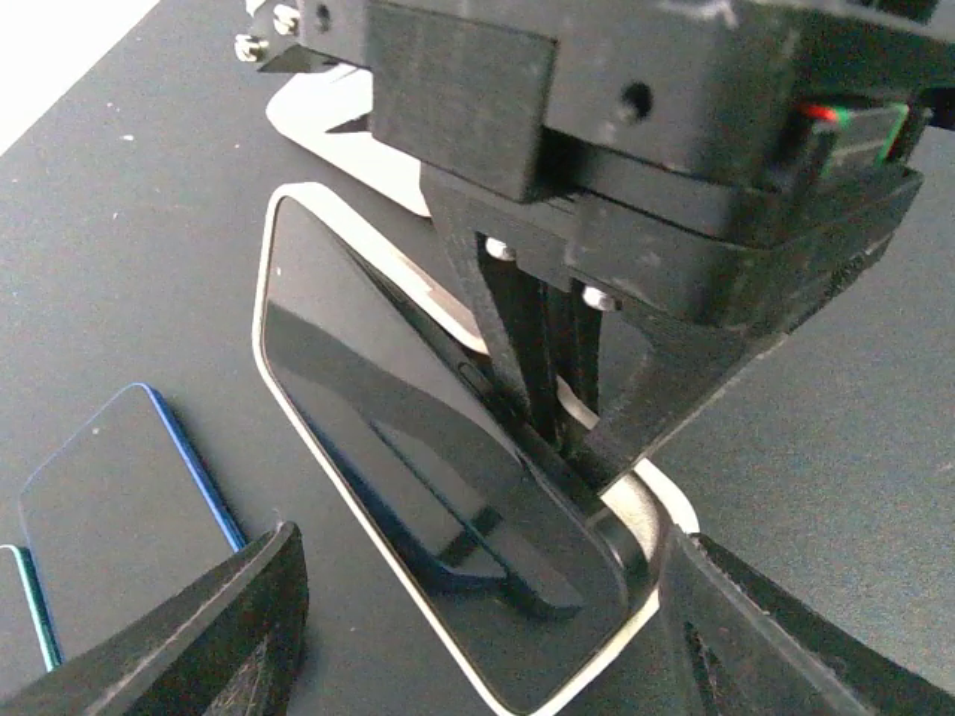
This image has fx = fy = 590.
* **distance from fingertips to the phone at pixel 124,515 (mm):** 181
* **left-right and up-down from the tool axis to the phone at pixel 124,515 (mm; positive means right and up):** [-134, -74]
